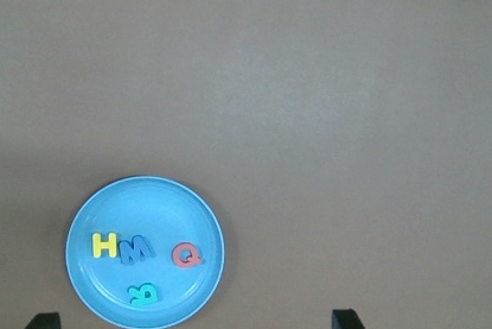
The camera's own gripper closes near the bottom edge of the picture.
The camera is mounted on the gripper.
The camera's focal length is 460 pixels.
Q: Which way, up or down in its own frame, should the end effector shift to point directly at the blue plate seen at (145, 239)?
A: down
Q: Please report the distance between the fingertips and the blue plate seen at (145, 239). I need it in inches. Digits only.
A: 17.5
